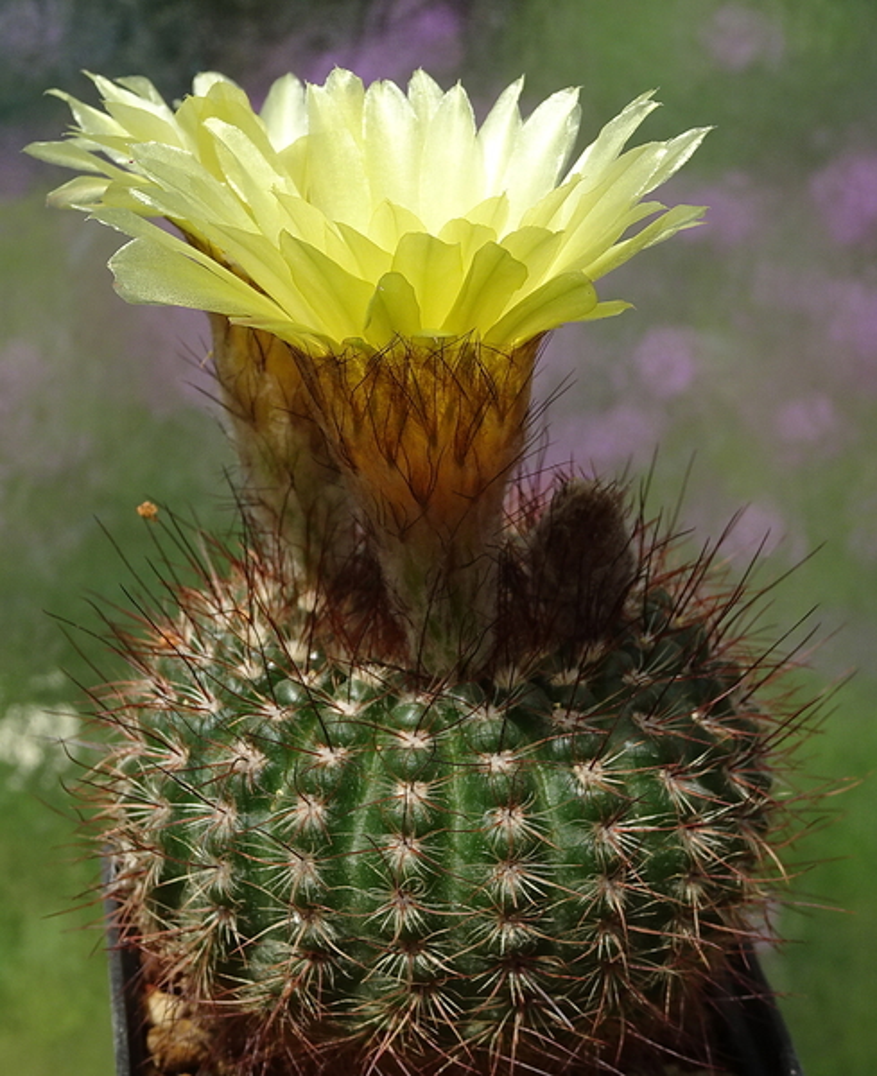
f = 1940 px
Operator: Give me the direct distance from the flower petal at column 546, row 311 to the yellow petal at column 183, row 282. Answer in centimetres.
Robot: 3.9 centimetres
